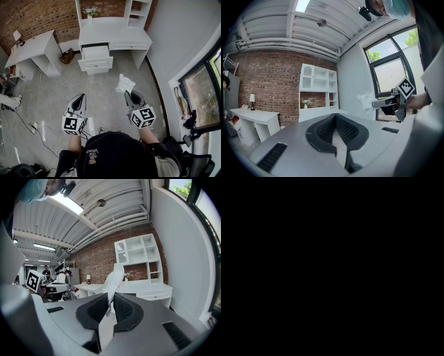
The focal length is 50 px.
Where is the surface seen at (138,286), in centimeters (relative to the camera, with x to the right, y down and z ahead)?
(59.8, 41.3, 102.2)

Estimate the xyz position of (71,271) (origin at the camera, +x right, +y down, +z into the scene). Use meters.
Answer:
(-1.833, 0.194, 2.106)

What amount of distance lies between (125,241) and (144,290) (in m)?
1.239

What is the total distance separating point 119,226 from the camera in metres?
1.481

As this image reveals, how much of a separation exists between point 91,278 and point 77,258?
1608 mm

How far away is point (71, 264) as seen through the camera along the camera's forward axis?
9.467 ft

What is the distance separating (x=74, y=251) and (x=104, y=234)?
201.6 cm

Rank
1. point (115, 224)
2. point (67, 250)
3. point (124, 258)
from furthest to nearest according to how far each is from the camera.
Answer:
point (67, 250) → point (115, 224) → point (124, 258)

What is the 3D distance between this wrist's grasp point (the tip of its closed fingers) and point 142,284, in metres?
1.283

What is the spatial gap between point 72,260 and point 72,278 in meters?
1.571

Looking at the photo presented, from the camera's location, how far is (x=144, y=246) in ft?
3.442

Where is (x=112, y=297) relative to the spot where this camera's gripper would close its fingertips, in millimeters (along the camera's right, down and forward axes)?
(10, 8, -8)

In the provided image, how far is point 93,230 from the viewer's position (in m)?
1.949

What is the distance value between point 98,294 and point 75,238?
10.395 feet

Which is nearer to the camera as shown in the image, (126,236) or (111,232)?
(126,236)

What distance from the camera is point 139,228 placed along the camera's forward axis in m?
1.366

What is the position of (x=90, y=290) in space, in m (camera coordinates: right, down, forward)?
(-0.550, 0.630, 1.278)

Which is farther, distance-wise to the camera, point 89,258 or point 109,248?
point 89,258

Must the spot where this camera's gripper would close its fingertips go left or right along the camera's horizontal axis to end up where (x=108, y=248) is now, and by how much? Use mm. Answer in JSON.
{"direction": "left", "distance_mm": 98}

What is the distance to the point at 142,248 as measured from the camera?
1092 mm

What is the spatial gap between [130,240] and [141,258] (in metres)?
0.570

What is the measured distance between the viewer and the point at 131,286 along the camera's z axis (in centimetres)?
107.0

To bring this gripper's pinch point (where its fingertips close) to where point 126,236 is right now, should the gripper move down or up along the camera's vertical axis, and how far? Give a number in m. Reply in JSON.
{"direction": "up", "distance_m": 1.093}

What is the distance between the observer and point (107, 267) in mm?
1788

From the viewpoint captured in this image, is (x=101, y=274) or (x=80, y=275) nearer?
(x=101, y=274)

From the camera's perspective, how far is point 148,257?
3.929 feet

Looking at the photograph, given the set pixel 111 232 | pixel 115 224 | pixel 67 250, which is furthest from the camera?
pixel 67 250
